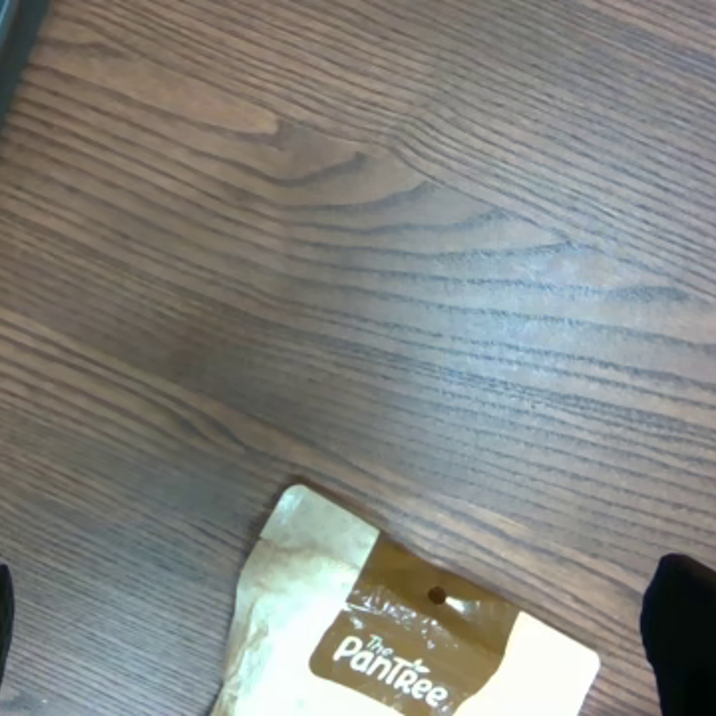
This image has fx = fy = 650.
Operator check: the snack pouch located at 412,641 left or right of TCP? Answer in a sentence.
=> The snack pouch located at 412,641 lies to the gripper's right.
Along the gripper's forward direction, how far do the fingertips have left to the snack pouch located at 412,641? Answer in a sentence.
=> The remaining forward travel before the fingers are even with the snack pouch located at 412,641 is 12.0 centimetres.
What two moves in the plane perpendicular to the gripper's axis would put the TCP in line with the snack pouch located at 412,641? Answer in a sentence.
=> The alignment correction needed for the snack pouch located at 412,641 in the gripper's own frame is 4.2 centimetres right and 15.2 centimetres down.
